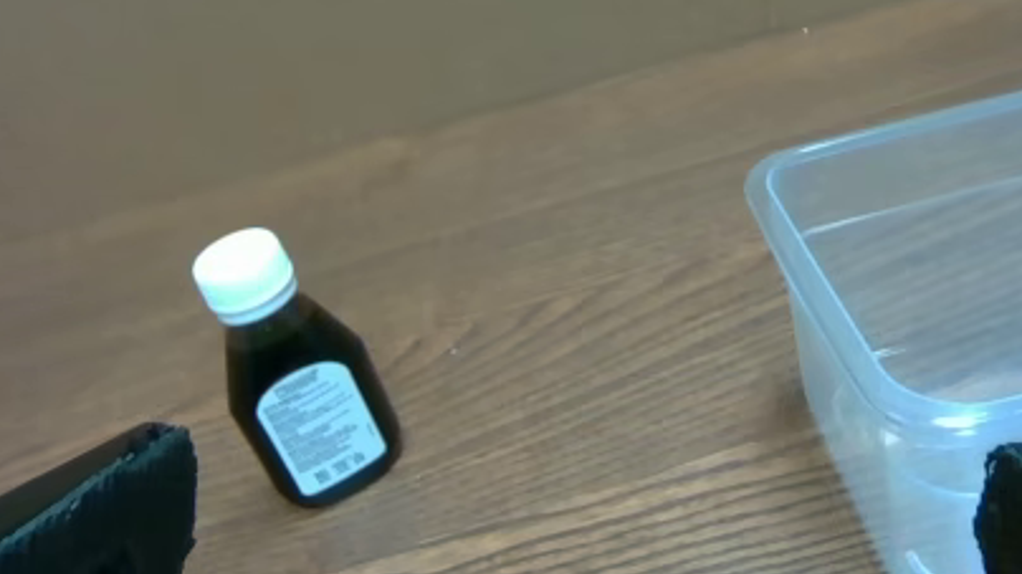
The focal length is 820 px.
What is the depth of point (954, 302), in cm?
34.2
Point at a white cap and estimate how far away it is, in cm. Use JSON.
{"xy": [241, 266], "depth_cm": 27.6}
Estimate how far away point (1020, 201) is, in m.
0.354
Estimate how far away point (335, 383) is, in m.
0.299
